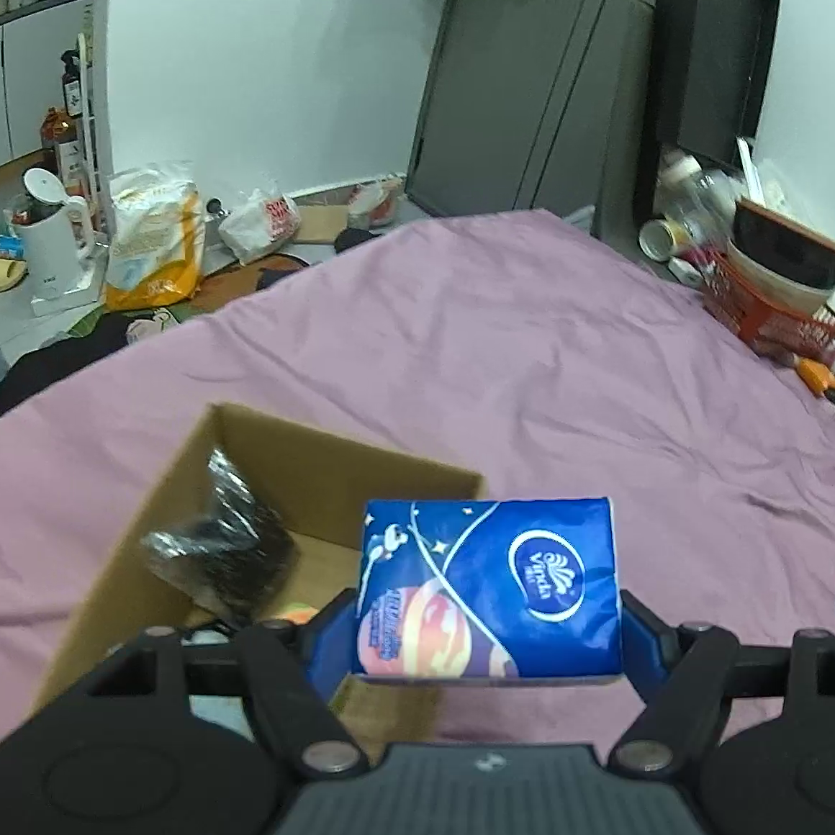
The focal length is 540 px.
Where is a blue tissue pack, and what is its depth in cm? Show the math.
Position in the image: (488, 589)
Endpoints: (358, 591), (620, 589)
Size in the image = √((620 - 358)² + (591 - 589)²) = 262 px
Actual size ≈ 6.5 cm
Distance = focal length × actual size / size in the image = 540 × 6.5 / 262 = 13.4 cm
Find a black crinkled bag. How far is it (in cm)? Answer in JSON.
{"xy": [229, 553], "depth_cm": 24.2}
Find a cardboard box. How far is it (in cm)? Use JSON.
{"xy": [134, 539], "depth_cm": 20.4}
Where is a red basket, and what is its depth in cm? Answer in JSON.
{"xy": [775, 316], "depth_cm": 54.8}
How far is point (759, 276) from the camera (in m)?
0.532
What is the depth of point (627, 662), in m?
0.117
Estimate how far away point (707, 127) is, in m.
0.664
